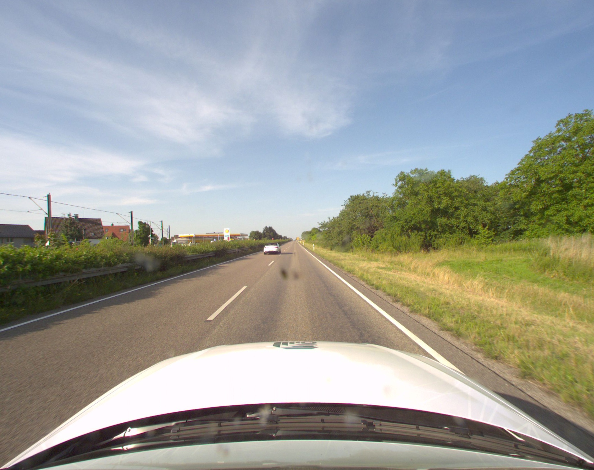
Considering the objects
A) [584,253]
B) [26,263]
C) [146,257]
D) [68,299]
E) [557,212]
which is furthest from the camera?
[557,212]

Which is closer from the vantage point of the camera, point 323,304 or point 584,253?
point 323,304

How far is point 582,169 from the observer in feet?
76.2

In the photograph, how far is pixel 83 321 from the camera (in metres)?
5.23

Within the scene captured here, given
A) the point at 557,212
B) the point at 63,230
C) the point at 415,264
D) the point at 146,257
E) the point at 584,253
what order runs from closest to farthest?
the point at 146,257 < the point at 584,253 < the point at 415,264 < the point at 557,212 < the point at 63,230

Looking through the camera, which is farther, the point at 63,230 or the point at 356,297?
the point at 63,230

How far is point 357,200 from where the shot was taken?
5250 cm

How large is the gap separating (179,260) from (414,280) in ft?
37.9

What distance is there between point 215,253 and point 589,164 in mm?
32480

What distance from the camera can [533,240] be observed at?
26183 mm

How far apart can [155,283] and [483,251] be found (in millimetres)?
25876

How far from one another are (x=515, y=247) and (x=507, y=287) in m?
16.2

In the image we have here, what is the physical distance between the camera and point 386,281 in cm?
959

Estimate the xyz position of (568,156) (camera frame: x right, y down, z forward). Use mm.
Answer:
(23375, -6618, 23677)

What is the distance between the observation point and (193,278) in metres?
11.4

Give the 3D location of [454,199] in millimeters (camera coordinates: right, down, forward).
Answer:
(19171, -4203, 33104)

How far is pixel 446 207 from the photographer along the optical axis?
3074 centimetres

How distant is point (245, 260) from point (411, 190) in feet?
90.8

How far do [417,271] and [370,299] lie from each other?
31.5 feet

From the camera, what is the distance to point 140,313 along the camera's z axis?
5784 millimetres

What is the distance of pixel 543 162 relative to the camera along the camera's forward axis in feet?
89.0

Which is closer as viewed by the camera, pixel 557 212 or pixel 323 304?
pixel 323 304

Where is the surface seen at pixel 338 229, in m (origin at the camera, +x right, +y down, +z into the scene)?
(6.63, -0.78, 43.40)
